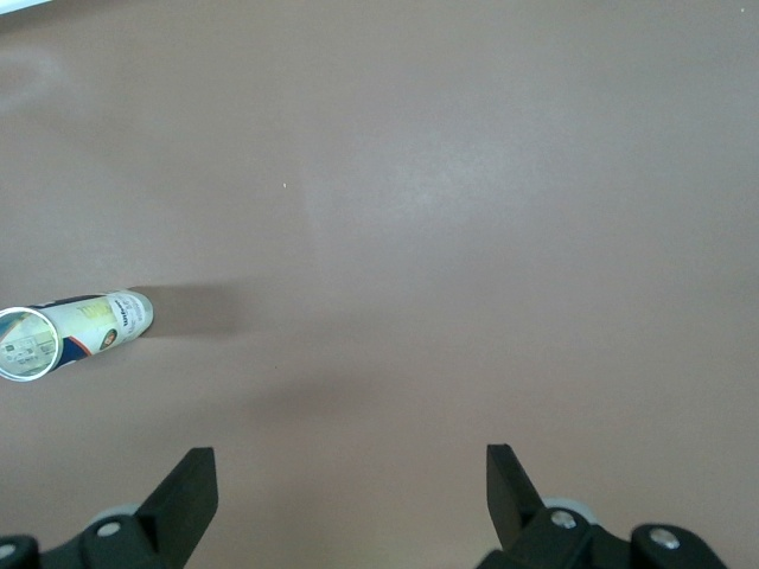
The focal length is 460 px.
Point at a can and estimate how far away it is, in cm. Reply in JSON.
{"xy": [72, 332], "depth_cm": 47.1}
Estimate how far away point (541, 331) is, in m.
0.666
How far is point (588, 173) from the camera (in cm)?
64.2
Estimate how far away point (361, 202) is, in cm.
64.2
